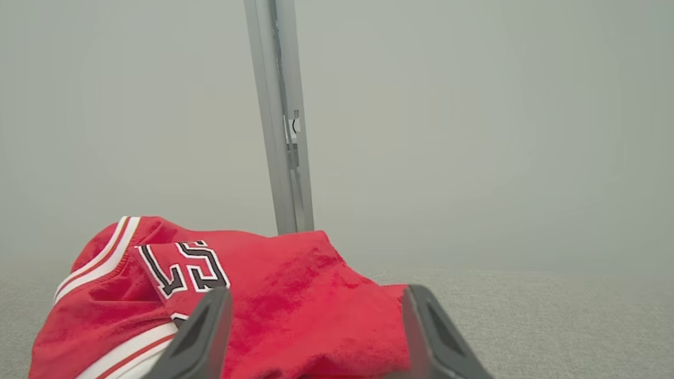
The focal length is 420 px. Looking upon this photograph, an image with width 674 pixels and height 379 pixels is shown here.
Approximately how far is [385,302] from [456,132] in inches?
18.78

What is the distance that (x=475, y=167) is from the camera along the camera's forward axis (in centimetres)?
69.2

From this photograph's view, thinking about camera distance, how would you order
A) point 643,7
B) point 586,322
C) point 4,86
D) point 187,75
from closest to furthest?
point 586,322 < point 643,7 < point 187,75 < point 4,86

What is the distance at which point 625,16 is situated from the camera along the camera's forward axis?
599 mm

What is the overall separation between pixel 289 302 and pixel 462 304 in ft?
0.542

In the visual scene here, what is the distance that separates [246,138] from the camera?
75.0cm

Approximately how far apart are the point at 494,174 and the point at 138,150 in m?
0.638

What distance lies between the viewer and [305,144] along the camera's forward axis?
29.36 inches

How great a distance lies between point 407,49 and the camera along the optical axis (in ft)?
2.197

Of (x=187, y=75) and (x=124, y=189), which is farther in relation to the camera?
(x=124, y=189)

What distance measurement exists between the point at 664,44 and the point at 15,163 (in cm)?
115.7

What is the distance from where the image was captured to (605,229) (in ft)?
2.203

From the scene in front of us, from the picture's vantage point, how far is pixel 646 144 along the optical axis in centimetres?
63.0

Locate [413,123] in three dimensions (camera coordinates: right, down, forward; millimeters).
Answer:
(119, -101, 696)

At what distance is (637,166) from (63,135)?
3.279 feet

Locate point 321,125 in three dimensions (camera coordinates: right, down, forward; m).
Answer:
(-0.027, -0.105, 0.730)

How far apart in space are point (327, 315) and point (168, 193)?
25.28 inches

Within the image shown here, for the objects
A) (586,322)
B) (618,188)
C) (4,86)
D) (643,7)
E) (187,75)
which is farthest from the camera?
(4,86)

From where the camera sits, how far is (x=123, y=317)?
0.279m

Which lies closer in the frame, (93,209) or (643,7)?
(643,7)

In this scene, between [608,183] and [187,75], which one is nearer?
[608,183]

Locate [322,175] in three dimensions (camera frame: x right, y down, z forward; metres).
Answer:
(-0.027, -0.024, 0.754)

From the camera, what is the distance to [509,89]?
65.2 centimetres
